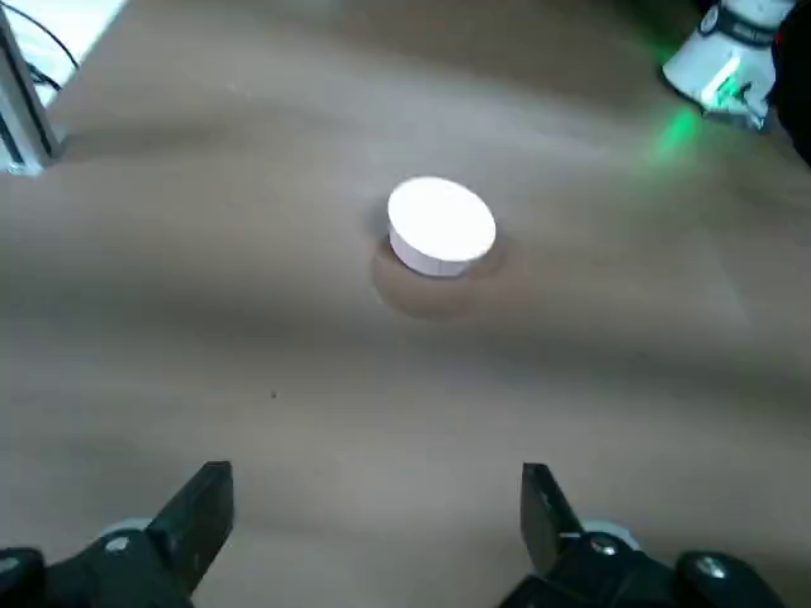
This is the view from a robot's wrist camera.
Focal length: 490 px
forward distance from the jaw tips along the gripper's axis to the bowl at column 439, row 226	37.9 centimetres.
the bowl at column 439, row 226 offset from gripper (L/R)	Right by 3.5 centimetres.
